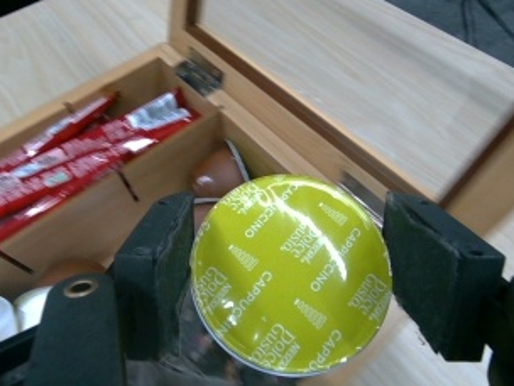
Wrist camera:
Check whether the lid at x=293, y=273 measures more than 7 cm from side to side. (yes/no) No.
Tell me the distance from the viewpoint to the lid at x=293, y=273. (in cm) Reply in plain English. The distance from the camera to the lid at x=293, y=273 is 7.9 cm.
